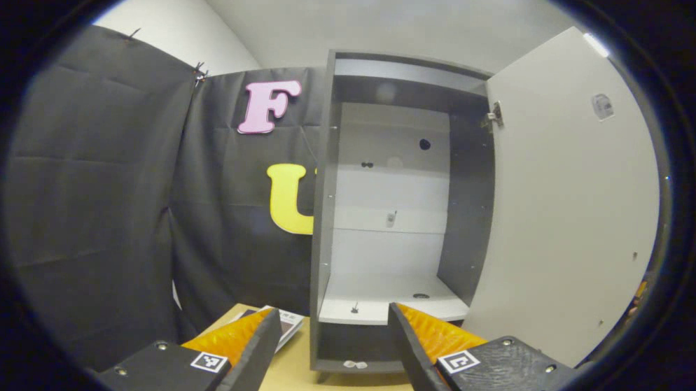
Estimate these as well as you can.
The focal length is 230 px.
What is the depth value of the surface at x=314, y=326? Approx. 15.0 in
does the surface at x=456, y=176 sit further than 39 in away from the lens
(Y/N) N
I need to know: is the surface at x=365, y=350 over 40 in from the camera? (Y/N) N
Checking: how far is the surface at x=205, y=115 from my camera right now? Approx. 36.2 in
